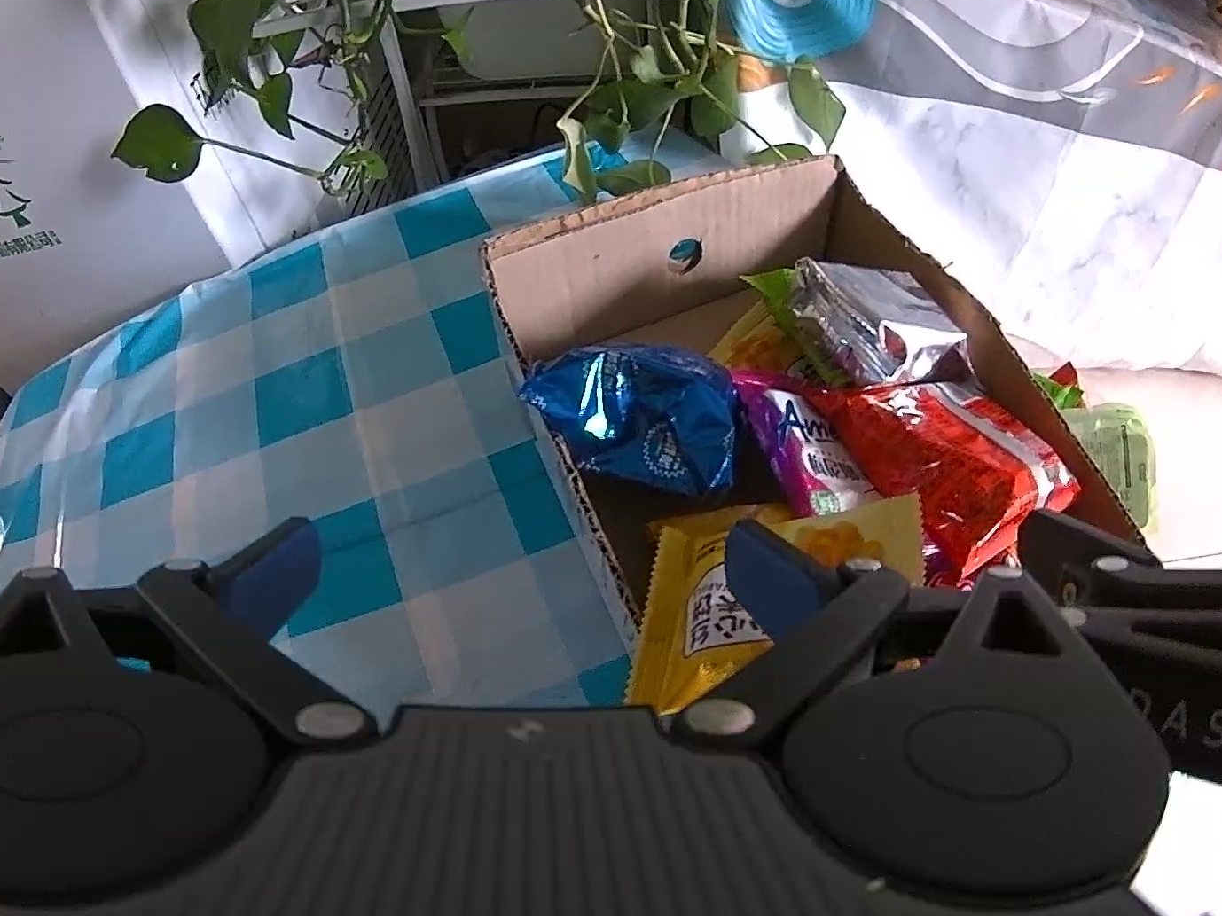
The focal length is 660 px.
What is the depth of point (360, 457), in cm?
31.9
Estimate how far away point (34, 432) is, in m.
0.373
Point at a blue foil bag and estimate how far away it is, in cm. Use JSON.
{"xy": [639, 431], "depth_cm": 22.5}
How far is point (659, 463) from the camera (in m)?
0.223
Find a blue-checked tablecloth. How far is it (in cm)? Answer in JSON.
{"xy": [249, 413], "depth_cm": 35.0}
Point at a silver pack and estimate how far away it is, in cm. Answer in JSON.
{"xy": [879, 316], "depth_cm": 22.3}
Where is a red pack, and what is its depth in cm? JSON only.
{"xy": [950, 466], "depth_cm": 18.9}
